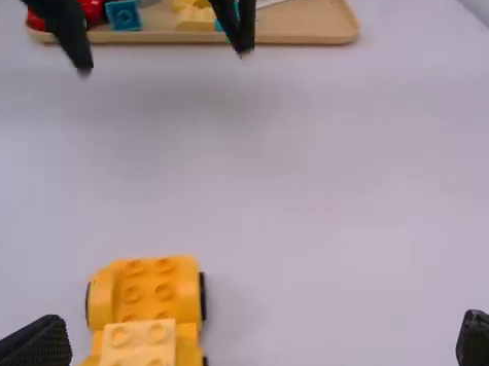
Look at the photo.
If I'm the end effector, what's the offset to the block at pixel (121, 12) from my fingertips? 15.2 centimetres left / 5.4 centimetres up / 40.3 centimetres forward.
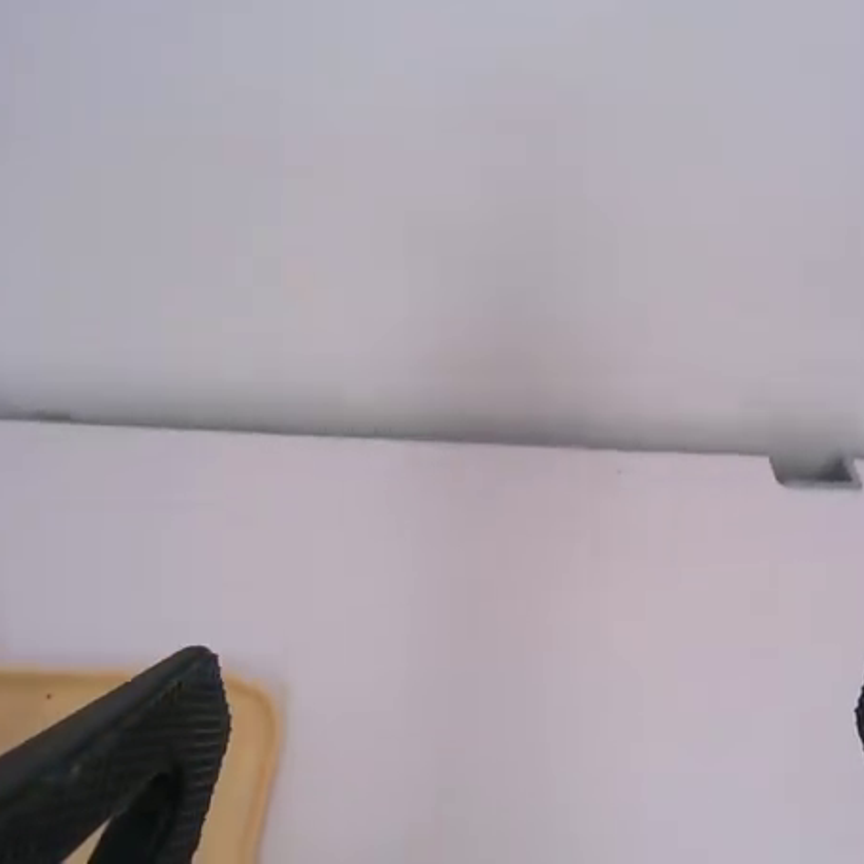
If I'm the end effector, what's the offset to the wooden tray at pixel (0, 707) from my fingertips? 27.9 centimetres left / 22.8 centimetres down / 20.3 centimetres forward.
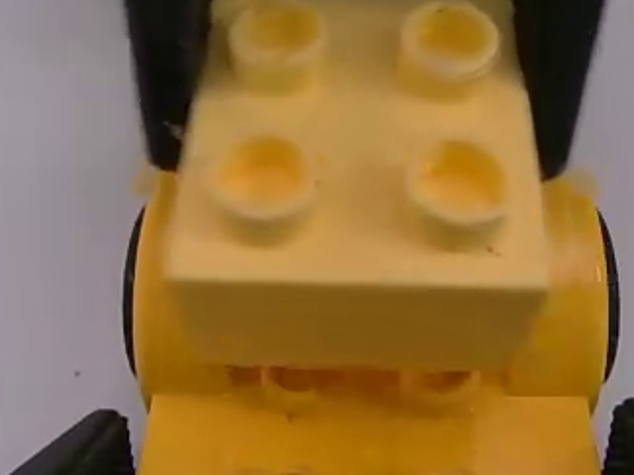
If I'm the end effector, what's the offset to the pale yellow plastic block at pixel (359, 217) from my fingertips? 0.1 centimetres left / 3.8 centimetres up / 0.8 centimetres back.
